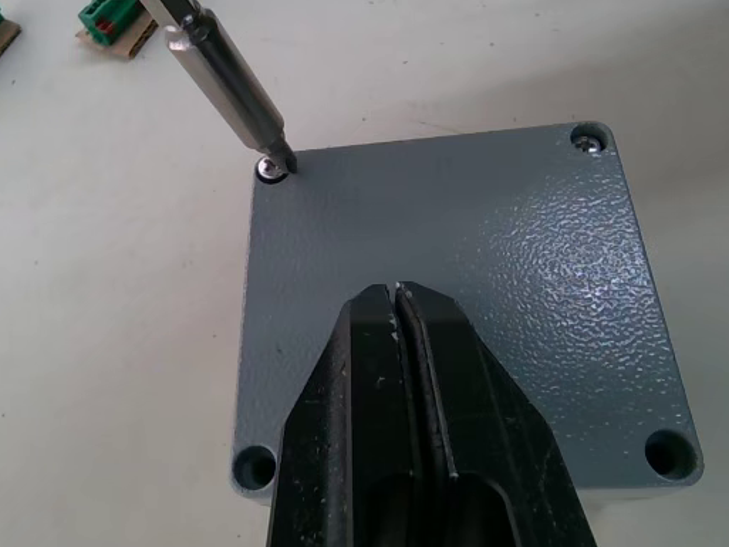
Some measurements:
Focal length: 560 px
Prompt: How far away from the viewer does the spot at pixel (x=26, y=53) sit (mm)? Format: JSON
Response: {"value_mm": 239}

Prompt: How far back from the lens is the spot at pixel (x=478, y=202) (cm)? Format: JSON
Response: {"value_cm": 11.4}

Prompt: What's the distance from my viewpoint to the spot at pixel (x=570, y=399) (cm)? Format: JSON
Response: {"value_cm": 9.7}

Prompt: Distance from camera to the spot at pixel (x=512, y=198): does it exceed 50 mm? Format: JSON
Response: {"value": true}

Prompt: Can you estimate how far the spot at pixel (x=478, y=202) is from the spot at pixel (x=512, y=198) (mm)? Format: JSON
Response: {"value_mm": 7}

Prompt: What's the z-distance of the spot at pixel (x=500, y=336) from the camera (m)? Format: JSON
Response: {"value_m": 0.103}

